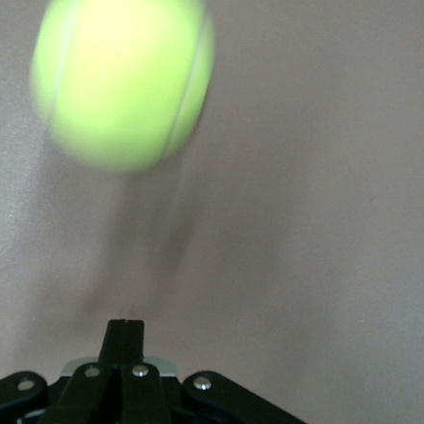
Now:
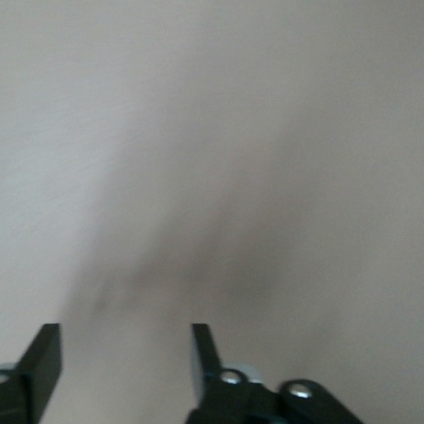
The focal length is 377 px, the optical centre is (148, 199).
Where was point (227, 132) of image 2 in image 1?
[93, 193]
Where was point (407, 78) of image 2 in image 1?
[301, 104]
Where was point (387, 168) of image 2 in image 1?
[288, 212]
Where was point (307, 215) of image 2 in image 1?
[200, 279]
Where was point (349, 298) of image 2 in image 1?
[260, 365]
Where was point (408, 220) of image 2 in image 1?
[318, 268]
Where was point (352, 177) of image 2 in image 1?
[249, 227]
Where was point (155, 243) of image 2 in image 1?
[21, 335]
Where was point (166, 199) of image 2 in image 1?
[27, 282]
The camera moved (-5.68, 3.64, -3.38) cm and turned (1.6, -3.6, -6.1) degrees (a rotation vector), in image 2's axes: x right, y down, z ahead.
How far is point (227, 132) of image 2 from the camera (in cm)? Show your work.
Match in image 1: (93, 193)
Lens distortion: small
Without the rotation = (93, 193) rotated by (-1.6, 3.6, 6.1) degrees = (117, 199)
Disparity in x = 117 - 227 = -110 px
Pixels from centre = 117 - 148 = -31 px
Depth = (focal length × move right - pixels from centre × move ahead) / disparity = (377 × (-5.68) - (-31) × (-3.38)) / (-110) = (-2141.36 - 104.78) / (-110) = -2246.14 / (-110) = 20.4 cm
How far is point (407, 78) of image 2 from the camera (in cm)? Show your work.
Match in image 1: (301, 104)
Lens distortion: small
Without the rotation = (301, 104) rotated by (-1.6, 3.6, 6.1) degrees = (337, 131)
Disparity in x = 337 - 407 = -70 px
Pixels from centre = 337 - 148 = 189 px
Depth = (focal length × move right - pixels from centre × move ahead) / disparity = (377 × (-5.68) - 189 × (-3.38)) / (-70) = (-2141.36 - (-638.82)) / (-70) = -1502.54 / (-70) = 21.5 cm
